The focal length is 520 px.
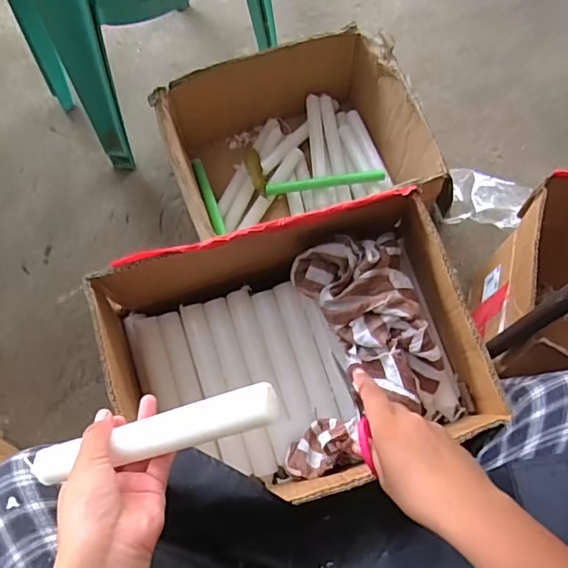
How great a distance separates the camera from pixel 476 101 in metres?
1.207

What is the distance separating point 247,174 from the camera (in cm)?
109.7

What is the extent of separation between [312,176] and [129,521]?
857 millimetres

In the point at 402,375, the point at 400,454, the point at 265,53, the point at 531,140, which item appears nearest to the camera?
the point at 400,454

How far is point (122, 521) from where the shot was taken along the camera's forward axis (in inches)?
13.35

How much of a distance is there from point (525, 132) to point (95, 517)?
1.180 meters

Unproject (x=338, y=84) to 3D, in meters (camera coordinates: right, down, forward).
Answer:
(0.119, -0.431, 1.129)

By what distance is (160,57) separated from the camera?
50.08 inches

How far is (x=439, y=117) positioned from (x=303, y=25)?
0.437 metres

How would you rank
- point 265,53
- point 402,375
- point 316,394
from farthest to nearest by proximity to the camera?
1. point 265,53
2. point 316,394
3. point 402,375

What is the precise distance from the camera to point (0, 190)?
3.777 ft

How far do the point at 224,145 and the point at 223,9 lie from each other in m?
0.414

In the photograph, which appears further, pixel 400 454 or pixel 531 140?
pixel 531 140

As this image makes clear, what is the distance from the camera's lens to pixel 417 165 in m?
0.999

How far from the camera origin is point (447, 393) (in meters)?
0.591

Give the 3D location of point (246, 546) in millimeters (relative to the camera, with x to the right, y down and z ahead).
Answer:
(-34, 237, 473)

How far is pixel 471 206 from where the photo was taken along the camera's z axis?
3.308 feet

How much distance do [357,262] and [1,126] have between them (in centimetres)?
104.9

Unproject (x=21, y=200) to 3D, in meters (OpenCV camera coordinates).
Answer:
(-0.572, -0.183, 1.138)

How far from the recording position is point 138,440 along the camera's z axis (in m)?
0.390

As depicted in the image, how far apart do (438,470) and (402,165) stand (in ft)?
2.656

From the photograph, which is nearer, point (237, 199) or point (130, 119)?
point (237, 199)

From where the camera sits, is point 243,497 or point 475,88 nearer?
point 243,497
